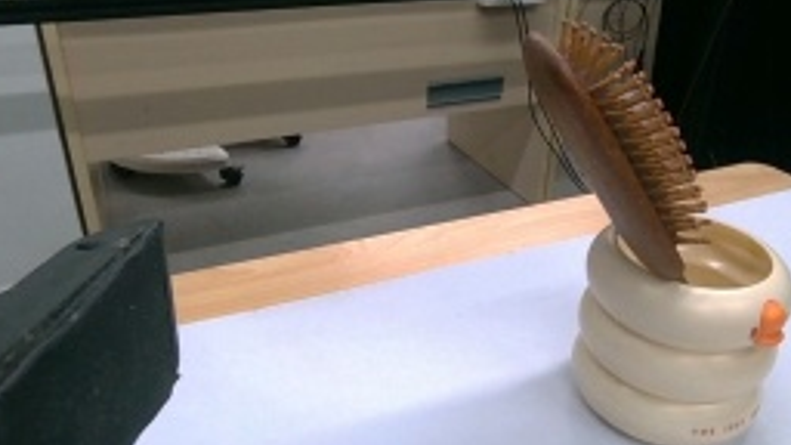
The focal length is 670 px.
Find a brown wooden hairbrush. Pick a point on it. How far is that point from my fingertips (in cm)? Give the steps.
Where the fingertips would meet: pixel (472, 248), depth: about 11.4 cm
Brown wooden hairbrush: pixel (604, 106), depth: about 27.5 cm
Ahead = object depth - fingertip depth = 27.5 - 11.4 = 16.1 cm
Right of the fingertips: about 6.8 cm
Down from the fingertips: about -4.7 cm
Straight-line distance = sqrt(ahead^2 + right^2 + down^2) = sqrt(16.1^2 + 6.8^2 + (-4.7)^2) = 18.1 cm
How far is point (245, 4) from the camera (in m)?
1.055
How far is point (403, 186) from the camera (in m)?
2.027
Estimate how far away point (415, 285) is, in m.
0.489
